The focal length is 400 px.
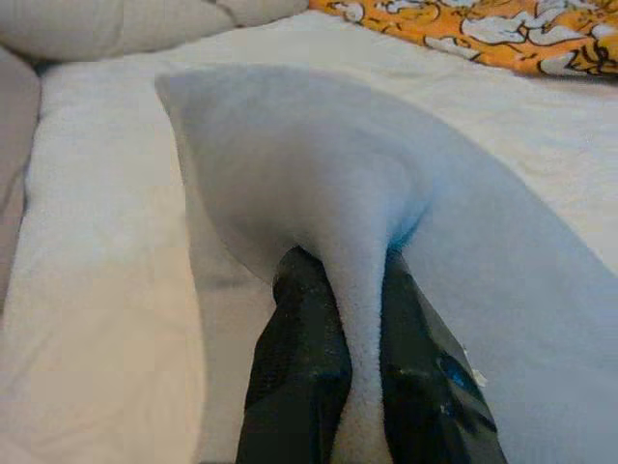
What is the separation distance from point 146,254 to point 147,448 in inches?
7.39

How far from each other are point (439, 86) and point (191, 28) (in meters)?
0.573

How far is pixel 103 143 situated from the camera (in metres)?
0.573

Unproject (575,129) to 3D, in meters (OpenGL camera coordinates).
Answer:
(0.349, 0.136, -0.521)

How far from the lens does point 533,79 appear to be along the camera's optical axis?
0.636m

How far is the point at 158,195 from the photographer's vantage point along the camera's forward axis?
46.8cm

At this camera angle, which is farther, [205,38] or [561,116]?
[205,38]

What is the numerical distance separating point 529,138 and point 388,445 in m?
0.547

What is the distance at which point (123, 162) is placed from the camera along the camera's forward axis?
0.530 m

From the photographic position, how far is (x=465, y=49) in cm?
72.9

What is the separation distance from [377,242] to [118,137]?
604 millimetres

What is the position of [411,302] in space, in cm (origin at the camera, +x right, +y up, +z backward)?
(1.7, -1.2, -6.8)

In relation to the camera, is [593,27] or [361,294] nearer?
[361,294]

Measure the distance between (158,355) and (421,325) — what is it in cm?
29.1

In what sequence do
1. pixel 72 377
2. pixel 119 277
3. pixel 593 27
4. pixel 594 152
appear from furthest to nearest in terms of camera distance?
1. pixel 593 27
2. pixel 594 152
3. pixel 119 277
4. pixel 72 377

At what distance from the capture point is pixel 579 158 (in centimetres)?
47.4

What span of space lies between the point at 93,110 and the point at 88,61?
0.243m

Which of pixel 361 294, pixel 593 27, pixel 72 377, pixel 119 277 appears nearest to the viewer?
pixel 361 294

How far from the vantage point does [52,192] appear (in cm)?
48.9

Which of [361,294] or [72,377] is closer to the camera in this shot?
[361,294]

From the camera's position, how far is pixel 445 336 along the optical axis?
66mm

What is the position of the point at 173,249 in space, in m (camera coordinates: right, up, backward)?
(-0.136, -0.017, -0.396)

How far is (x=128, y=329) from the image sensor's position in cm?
33.0
